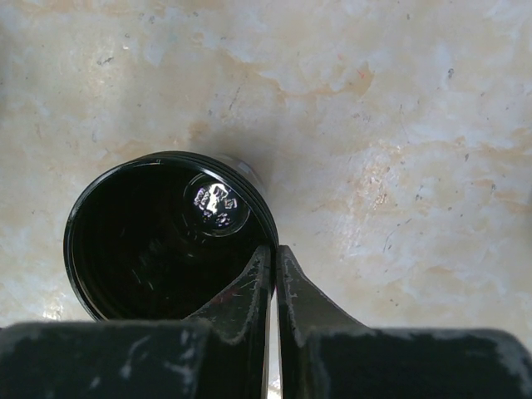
Along the camera's viewing axis, the black cup at pixel (170,224) is 21.4 cm out.
Aligning the TCP with the black cup at pixel (170,224) requires a shift to the left.
